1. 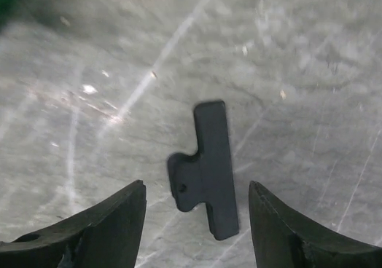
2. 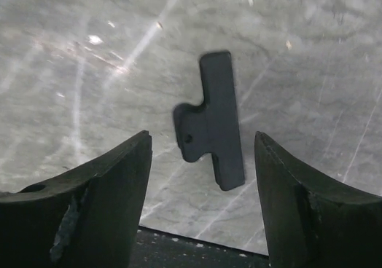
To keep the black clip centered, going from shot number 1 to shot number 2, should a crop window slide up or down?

Up.

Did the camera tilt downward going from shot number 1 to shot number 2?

Yes.

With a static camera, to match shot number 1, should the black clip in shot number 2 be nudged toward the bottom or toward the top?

Toward the bottom.

